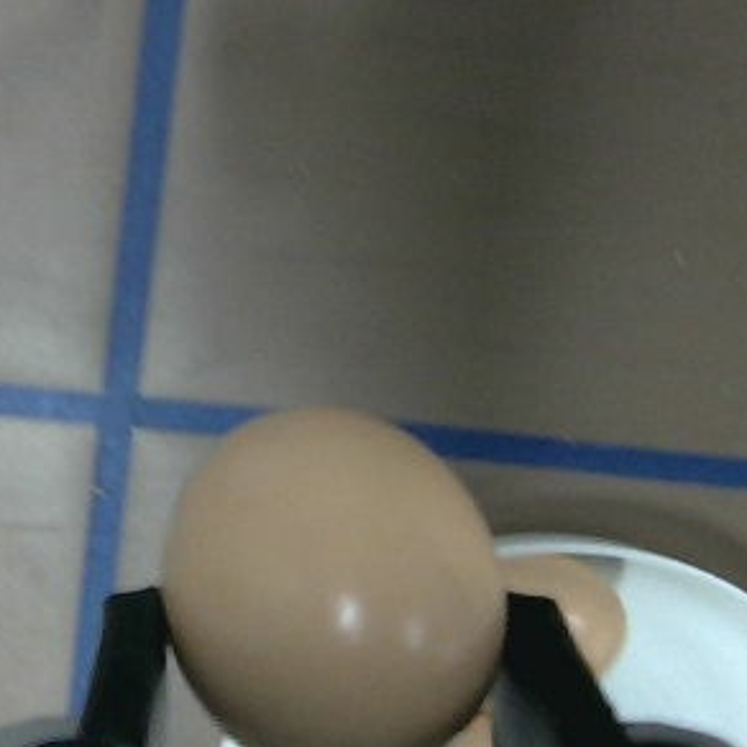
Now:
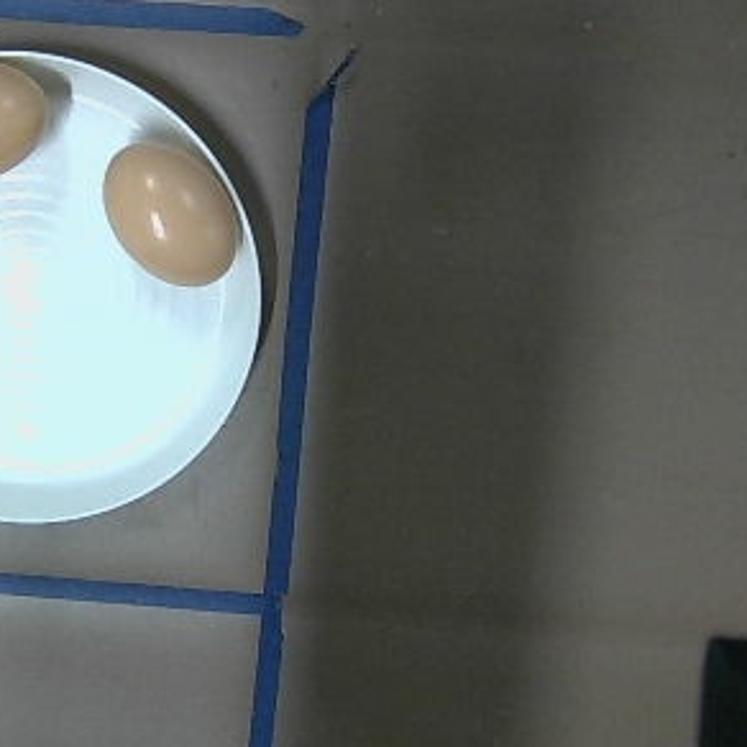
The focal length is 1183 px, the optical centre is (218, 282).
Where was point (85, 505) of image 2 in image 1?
out of view
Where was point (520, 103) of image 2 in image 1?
out of view
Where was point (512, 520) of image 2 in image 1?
out of view
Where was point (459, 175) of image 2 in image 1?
out of view
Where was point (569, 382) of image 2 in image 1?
out of view
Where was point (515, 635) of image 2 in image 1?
out of view
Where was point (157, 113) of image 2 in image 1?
out of view
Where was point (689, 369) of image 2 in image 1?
out of view
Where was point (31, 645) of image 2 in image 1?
out of view
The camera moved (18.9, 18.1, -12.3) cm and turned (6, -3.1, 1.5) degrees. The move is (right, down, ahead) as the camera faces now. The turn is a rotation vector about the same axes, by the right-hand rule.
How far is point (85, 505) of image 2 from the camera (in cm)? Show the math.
Match in image 1: out of view, so can't triangulate
Depth ≈ 46.9 cm
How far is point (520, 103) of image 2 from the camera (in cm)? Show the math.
Match in image 1: out of view, so can't triangulate
Depth ≈ 43.5 cm
